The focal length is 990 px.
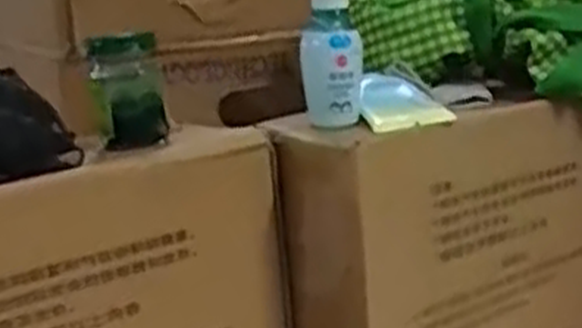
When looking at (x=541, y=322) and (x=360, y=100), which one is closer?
(x=360, y=100)

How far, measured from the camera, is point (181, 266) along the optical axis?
59.8 centimetres

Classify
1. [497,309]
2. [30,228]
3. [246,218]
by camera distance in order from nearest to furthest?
[30,228] → [246,218] → [497,309]

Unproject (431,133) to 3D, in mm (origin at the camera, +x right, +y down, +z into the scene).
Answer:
(89, -20, 622)

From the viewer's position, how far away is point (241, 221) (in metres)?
0.618

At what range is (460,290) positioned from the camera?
0.658m

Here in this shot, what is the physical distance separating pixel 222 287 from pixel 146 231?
68 millimetres

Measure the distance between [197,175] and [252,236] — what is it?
0.178ft

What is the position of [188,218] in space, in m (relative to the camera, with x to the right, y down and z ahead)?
(-0.061, 0.033, 0.596)

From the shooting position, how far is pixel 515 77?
29.71 inches

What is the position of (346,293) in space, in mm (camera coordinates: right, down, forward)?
(35, 83, 631)

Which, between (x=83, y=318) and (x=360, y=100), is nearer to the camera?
(x=83, y=318)

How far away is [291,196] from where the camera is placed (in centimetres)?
63.4

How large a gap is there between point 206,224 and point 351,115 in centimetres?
12.2

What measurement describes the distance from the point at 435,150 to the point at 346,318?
122mm

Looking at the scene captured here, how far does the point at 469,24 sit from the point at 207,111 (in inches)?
8.81

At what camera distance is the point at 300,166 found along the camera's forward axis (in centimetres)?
63.7

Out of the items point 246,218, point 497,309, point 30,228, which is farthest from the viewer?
point 497,309

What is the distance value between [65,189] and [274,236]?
144 mm

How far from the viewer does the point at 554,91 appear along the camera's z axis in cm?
69.7

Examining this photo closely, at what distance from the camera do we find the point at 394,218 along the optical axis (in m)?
0.603

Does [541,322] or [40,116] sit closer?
[40,116]

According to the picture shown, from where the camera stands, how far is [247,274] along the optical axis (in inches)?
24.56
